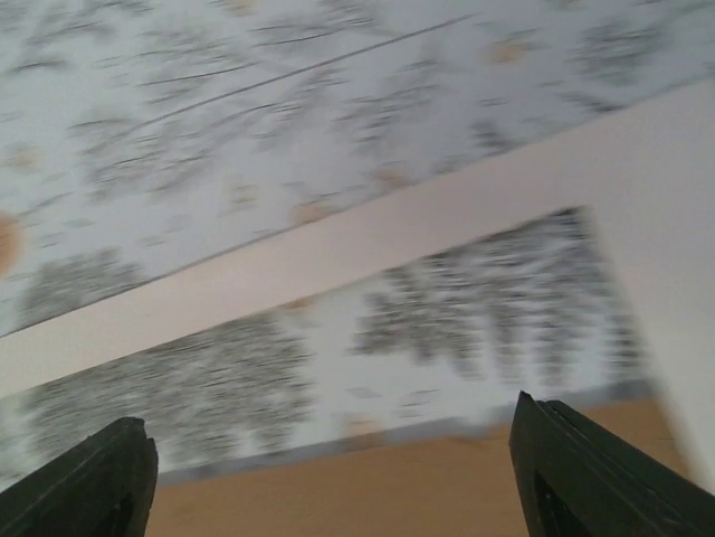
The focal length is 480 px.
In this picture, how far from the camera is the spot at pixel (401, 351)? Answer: 6.3 inches
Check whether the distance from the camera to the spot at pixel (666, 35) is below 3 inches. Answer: No
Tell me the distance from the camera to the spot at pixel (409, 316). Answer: 6.3 inches
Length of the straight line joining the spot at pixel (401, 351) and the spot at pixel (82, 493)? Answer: 4.2 inches
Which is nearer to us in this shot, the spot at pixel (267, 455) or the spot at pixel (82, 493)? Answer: The spot at pixel (82, 493)
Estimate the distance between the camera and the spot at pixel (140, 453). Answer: 3.4 inches
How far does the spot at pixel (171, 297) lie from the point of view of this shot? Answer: 7.0 inches
